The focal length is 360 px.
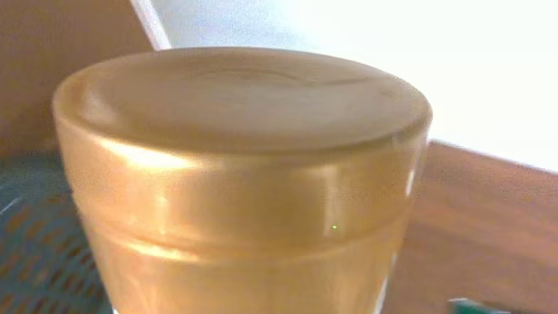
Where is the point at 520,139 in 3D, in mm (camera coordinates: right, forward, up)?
(353, 550, 24)

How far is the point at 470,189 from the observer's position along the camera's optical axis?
54.0cm

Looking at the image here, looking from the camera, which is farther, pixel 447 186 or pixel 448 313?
pixel 447 186

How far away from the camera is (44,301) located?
35.4cm

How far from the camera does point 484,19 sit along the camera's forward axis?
0.415 metres

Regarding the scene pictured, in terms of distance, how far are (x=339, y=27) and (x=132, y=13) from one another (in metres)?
0.323

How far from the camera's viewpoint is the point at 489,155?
56.4 cm

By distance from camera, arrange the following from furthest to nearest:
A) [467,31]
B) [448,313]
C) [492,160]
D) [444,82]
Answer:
1. [492,160]
2. [444,82]
3. [448,313]
4. [467,31]

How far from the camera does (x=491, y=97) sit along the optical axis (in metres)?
0.502

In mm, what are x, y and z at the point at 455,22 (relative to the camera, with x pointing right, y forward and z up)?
(201, 429, 154)

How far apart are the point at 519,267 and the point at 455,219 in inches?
3.78

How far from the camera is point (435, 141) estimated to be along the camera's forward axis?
576 millimetres

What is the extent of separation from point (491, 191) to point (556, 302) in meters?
0.157

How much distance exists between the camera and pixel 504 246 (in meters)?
0.503

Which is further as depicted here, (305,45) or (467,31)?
(305,45)

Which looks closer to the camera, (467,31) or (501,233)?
(467,31)

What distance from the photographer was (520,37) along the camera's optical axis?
0.418m

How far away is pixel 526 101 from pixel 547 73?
53mm

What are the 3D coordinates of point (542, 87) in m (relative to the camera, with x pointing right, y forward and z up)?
(0.320, 0.462, 0.085)

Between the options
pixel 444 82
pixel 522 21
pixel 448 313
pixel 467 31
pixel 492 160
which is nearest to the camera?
pixel 522 21

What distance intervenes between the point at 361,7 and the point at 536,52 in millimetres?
201

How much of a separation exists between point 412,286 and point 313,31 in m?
0.373

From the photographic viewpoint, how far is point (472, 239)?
19.95 inches
